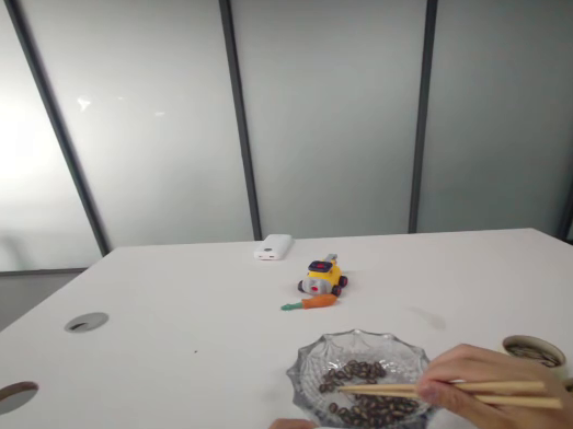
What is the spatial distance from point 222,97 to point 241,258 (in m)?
1.403

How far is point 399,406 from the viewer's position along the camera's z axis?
38.5cm

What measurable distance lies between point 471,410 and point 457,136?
206.7 centimetres

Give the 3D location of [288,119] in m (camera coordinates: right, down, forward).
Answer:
(0.016, -0.696, 1.902)

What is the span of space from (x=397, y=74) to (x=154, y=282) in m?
1.769

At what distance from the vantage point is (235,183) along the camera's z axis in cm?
206.7

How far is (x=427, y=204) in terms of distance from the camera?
2.202 m

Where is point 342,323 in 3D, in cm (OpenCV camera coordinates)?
(9.4, 24.3, 56.2)

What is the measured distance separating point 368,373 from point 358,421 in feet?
0.265

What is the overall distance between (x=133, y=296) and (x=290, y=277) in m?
0.331

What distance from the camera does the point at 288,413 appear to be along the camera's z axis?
39.6cm

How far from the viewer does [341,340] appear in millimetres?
476

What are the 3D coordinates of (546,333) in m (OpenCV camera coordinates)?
(0.401, 0.245, 0.502)

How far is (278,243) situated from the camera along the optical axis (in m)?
0.914

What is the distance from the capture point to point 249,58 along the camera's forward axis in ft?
5.783

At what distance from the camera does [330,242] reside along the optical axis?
0.949 metres

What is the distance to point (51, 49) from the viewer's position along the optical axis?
5.813 feet

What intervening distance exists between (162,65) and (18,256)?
2266mm
